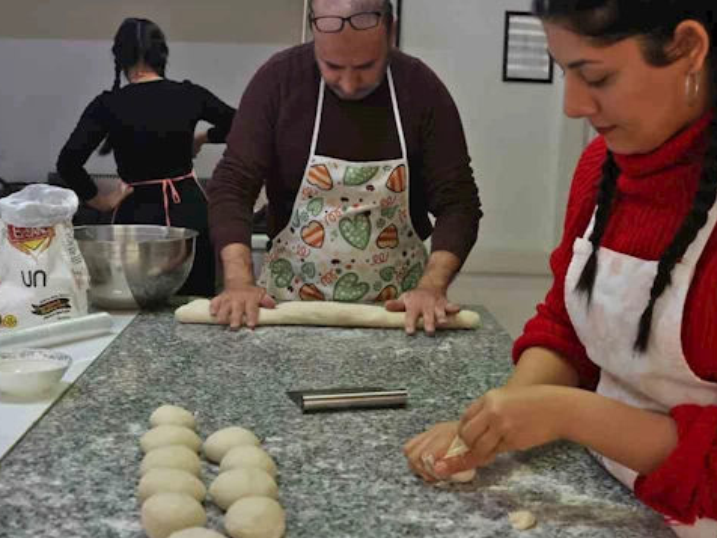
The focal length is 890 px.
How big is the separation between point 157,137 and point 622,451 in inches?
80.0

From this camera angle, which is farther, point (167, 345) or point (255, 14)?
point (255, 14)

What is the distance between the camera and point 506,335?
156cm

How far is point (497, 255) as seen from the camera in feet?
12.6

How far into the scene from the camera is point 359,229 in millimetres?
1855

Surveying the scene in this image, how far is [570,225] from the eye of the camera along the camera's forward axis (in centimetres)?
114

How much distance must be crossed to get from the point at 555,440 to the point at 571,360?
0.66 feet

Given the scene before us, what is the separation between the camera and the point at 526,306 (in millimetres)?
3923

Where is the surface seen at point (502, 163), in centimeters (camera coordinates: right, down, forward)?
(62, -45, 381)

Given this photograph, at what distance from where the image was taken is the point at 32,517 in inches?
31.6

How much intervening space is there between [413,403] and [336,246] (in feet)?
2.38

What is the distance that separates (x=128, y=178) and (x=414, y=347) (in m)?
1.54

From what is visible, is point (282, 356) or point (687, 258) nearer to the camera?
point (687, 258)

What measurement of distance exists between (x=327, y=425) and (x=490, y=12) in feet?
9.71

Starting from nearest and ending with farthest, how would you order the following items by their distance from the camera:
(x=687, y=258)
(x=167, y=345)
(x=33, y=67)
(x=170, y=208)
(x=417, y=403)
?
1. (x=687, y=258)
2. (x=417, y=403)
3. (x=167, y=345)
4. (x=170, y=208)
5. (x=33, y=67)

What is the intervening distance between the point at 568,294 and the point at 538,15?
1.17 ft

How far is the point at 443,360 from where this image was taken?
1375mm

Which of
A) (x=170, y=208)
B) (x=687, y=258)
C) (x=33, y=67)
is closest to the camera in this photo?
(x=687, y=258)

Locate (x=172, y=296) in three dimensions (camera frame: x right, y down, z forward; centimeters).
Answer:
(-35, 5, 169)

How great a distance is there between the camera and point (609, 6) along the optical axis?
803 mm

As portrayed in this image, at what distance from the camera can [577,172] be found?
117 cm

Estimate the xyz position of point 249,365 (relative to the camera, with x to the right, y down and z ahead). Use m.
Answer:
(-0.16, 0.14, 1.31)
